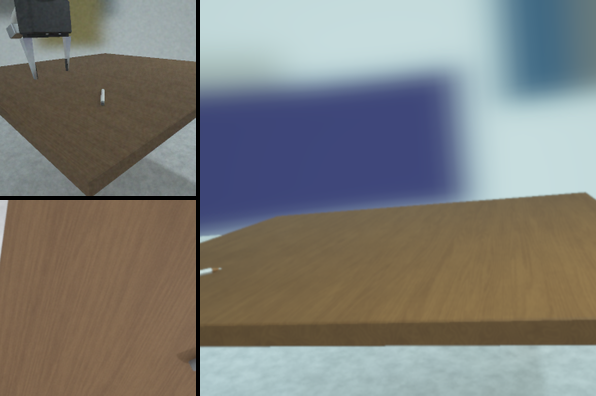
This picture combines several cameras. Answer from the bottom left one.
Seen from the camera, of the surface at (172, 395) and the surface at (31, 316) the further one is the surface at (172, 395).
Looking through the camera, the surface at (187, 356) is about 0.22m away.
The surface at (5, 297) appears at a camera distance of 0.18m.
Relative to the camera, the surface at (100, 299) sits at a depth of 0.19m.
The z-distance from the camera to the surface at (24, 280) is 0.17m.
The surface at (88, 256) appears at a camera distance of 0.17m.
The real-world distance between the surface at (88, 256) and the surface at (100, 299) is approximately 0.04m.
